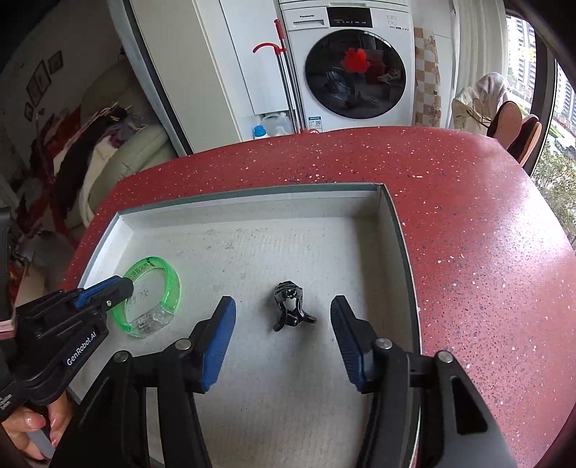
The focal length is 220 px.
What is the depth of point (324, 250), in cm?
16.6
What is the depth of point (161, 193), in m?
0.280
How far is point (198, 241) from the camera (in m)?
0.197
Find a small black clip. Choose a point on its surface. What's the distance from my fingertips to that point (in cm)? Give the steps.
Where the fingertips would meet: pixel (283, 306), depth ≈ 12.9 cm
Small black clip: pixel (287, 289), depth ≈ 13.8 cm
Ahead = object depth - fingertip depth = 13.8 - 12.9 = 0.9 cm
Right of the fingertips ≈ 0.2 cm
Down from the fingertips ≈ -0.9 cm
Distance = √(ahead² + right² + down²) = √(0.9² + 0.2² + (-0.9)²) = 1.3 cm
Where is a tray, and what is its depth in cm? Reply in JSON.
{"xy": [283, 403], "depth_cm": 10.8}
